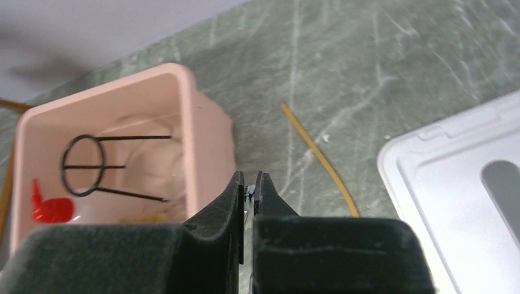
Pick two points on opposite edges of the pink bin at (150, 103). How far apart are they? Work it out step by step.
Actual span ~ 29.7 cm
Edges: (14, 172), (231, 131)
Span in the image = sqrt((231 - 14)**2 + (172 - 131)**2) = 221 px
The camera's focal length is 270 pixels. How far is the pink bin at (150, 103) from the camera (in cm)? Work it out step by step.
Distance from the camera = focal length * actual span / span in the image = 270 * 29.7 / 221 = 36.3 cm
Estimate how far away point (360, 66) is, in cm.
35.8
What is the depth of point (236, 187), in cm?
11.6
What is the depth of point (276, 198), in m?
0.10
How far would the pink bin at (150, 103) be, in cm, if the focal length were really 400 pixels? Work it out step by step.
Distance from the camera = focal length * actual span / span in the image = 400 * 29.7 / 221 = 53.8 cm
